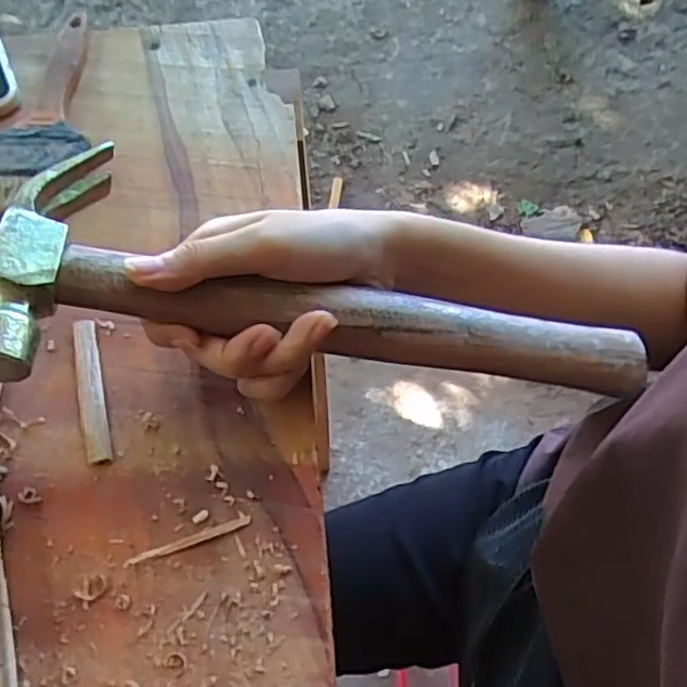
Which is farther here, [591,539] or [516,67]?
[516,67]

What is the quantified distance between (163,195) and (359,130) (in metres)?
1.17

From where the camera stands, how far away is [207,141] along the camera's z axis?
0.42m

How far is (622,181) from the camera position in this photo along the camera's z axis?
145.3 cm

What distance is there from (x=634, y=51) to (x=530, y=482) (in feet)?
4.53

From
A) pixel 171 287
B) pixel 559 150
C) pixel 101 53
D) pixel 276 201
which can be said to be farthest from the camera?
pixel 559 150

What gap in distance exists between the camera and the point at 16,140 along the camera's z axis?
40.6 cm

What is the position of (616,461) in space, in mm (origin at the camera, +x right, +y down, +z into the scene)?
(120, 52, 311)

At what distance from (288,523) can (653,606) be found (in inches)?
6.16

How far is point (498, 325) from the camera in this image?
1.126 ft

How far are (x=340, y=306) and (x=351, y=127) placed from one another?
127.0 centimetres

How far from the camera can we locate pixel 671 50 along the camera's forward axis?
154.6 cm

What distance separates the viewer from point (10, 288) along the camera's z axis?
27.8 centimetres

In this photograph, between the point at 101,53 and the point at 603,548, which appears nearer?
the point at 603,548

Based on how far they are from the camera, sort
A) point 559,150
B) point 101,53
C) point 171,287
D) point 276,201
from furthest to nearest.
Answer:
point 559,150, point 101,53, point 276,201, point 171,287

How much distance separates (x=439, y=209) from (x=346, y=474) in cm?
58.9

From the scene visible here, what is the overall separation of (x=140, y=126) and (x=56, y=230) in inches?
6.33

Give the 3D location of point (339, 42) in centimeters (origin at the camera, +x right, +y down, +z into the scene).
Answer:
(-0.9, -68.1, 155.9)

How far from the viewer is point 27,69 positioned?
45.5cm

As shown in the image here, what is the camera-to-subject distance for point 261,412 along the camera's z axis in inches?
13.49

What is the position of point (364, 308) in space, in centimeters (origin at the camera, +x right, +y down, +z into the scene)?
(1.0, -1.6, 32.4)

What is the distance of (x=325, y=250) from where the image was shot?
315mm

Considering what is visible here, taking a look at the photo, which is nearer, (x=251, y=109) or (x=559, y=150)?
(x=251, y=109)
